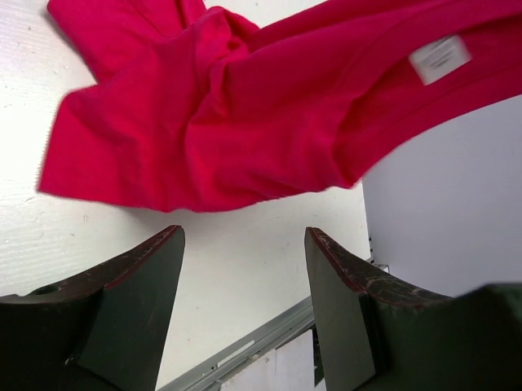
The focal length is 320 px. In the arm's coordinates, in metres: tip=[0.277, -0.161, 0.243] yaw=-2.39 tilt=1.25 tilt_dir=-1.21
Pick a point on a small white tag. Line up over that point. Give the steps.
Small white tag: at (437, 59)
Going straight down, the gripper lands at: (66, 246)
Offset right in the picture ~ 0.076 m
Offset up in the picture ~ 0.097 m
Picture right, in the arm's axes = (cos(yaw), sin(yaw)) = (cos(-2.39), sin(-2.39)) = (-0.731, -0.683)
Picture up, in the arm's axes = (-sin(yaw), cos(yaw)) = (0.683, -0.731)
Move = offset right * picture right + offset up * picture up = 0.076 * (-0.731, -0.683) + 0.097 * (0.683, -0.731) = (0.011, -0.123) m
Target = tip + move = (0.277, -0.161) + (0.011, -0.123) = (0.288, -0.284) m
Distance to move = sqrt(0.011**2 + (-0.123)**2) = 0.123 m
Lined up already (within 0.02 m)? 0.123 >= 0.02, so no
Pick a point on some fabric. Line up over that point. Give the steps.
Fabric: at (321, 83)
Going straight down, the gripper lands at: (66, 246)
Offset right in the picture ~ 0.060 m
Offset up in the picture ~ 0.100 m
Picture right, in the arm's axes = (cos(yaw), sin(yaw)) = (cos(-2.39), sin(-2.39)) = (-0.731, -0.683)
Picture up, in the arm's axes = (-sin(yaw), cos(yaw)) = (0.683, -0.731)
Move = offset right * picture right + offset up * picture up = 0.060 * (-0.731, -0.683) + 0.100 * (0.683, -0.731) = (0.024, -0.114) m
Target = tip + move = (0.277, -0.161) + (0.024, -0.114) = (0.301, -0.275) m
Distance to move = sqrt(0.024**2 + (-0.114)**2) = 0.116 m
Lined up already (within 0.02 m)? 0.116 >= 0.02, so no
